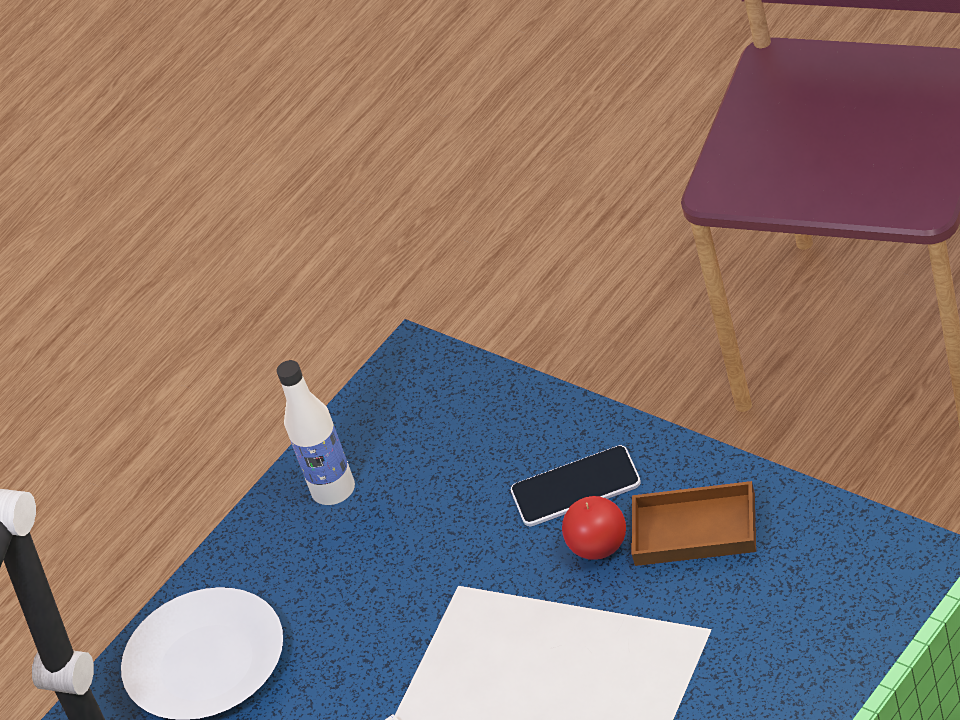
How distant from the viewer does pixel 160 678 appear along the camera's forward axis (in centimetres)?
421.6

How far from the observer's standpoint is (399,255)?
590.2cm

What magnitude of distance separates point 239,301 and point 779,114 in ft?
3.792

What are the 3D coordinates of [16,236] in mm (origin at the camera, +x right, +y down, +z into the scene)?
(-862, -230, 6169)

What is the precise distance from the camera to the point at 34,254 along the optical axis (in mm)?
6123

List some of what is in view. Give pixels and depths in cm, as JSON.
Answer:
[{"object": "plate", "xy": [202, 653], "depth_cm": 423.0}, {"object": "bottle", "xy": [314, 439], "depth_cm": 428.0}]

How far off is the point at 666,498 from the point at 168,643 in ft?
2.180

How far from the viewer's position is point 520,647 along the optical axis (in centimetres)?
412.6

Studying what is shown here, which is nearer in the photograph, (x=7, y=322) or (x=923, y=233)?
(x=923, y=233)

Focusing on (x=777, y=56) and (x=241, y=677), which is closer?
(x=241, y=677)

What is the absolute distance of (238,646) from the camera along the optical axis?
422.5cm

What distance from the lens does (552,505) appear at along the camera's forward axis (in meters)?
4.269

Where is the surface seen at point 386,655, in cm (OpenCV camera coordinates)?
(-11.7, 37.1, 416.5)

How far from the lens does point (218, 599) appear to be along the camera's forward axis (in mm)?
4270

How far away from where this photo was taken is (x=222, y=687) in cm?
418.3

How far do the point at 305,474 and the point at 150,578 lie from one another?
121.0 cm

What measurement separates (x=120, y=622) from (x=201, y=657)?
123.2 centimetres
